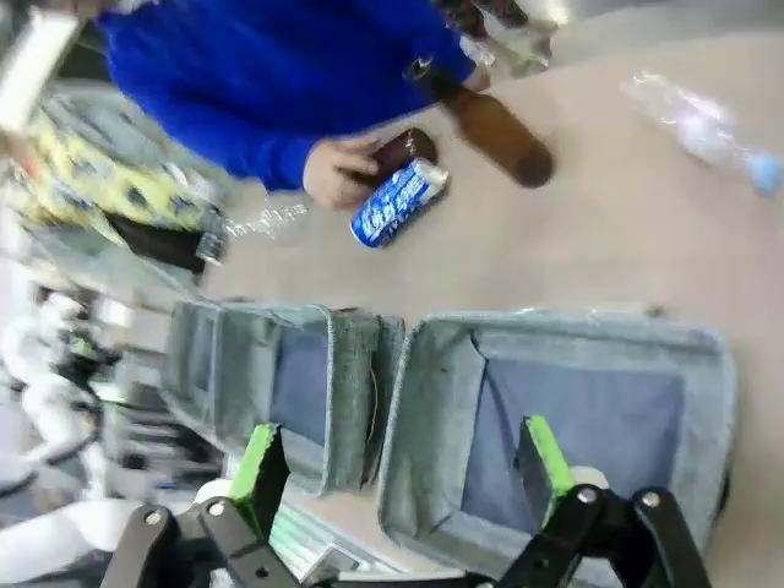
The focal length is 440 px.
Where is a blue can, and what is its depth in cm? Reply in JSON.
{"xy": [418, 183], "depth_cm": 51.2}
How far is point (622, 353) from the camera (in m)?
0.337
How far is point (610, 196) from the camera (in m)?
0.381
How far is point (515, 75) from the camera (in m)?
1.465
